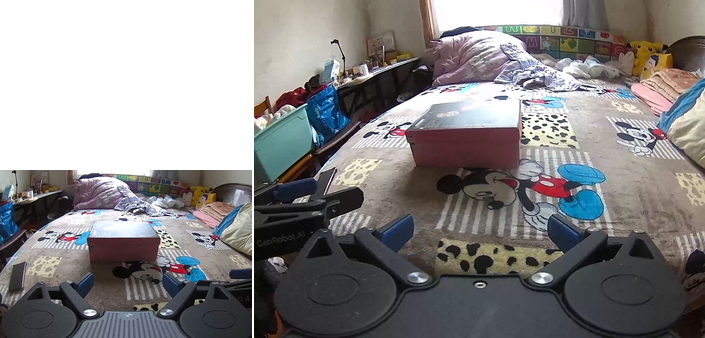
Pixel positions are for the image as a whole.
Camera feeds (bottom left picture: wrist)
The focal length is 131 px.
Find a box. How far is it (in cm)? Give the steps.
Position in the image: (123, 242)
Edge pixels: (87, 240), (160, 240)
Span in pixels = 160 - 87 = 73 px
Physical span ≈ 28.3 cm
Depth = focal length × physical span / span in pixels = 131 × 28.3 / 73 = 50.8 cm
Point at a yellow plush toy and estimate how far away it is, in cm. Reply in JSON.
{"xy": [198, 194], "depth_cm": 172.9}
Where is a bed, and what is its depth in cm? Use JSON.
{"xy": [63, 252], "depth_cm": 55.3}
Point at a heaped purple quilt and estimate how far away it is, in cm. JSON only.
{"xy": [98, 193], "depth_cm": 139.1}
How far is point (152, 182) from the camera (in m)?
1.833
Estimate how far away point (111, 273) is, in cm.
46.1
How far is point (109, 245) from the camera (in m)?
0.491
